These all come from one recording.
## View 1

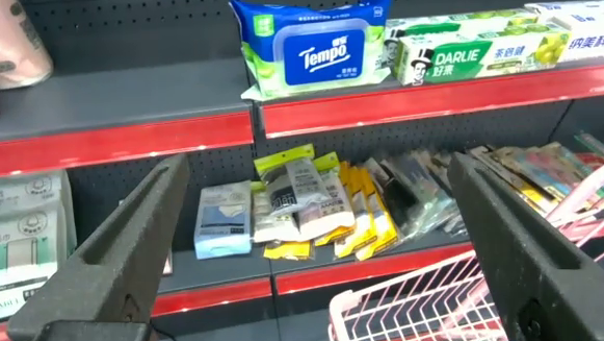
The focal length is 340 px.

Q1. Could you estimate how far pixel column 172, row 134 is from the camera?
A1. It's 16.0 in away.

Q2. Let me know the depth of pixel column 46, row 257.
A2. The depth is 26.0 in.

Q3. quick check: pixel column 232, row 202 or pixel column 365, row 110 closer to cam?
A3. It looks like pixel column 365, row 110 is nearer.

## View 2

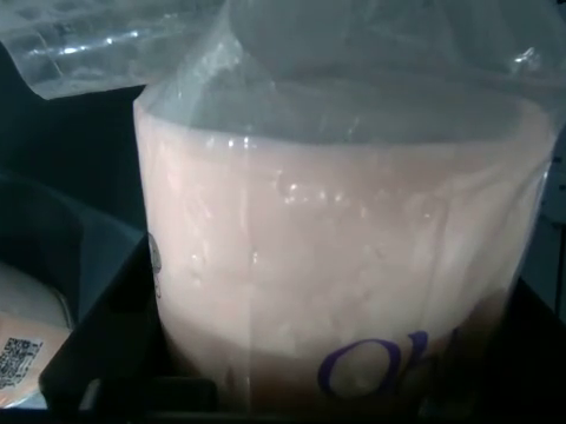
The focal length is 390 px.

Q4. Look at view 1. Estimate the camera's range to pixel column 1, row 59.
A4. It's 16.8 in away.

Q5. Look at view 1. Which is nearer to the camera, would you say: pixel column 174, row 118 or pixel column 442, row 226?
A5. It's pixel column 174, row 118.

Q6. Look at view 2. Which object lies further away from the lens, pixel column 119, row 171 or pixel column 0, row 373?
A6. Pixel column 119, row 171 is farther.

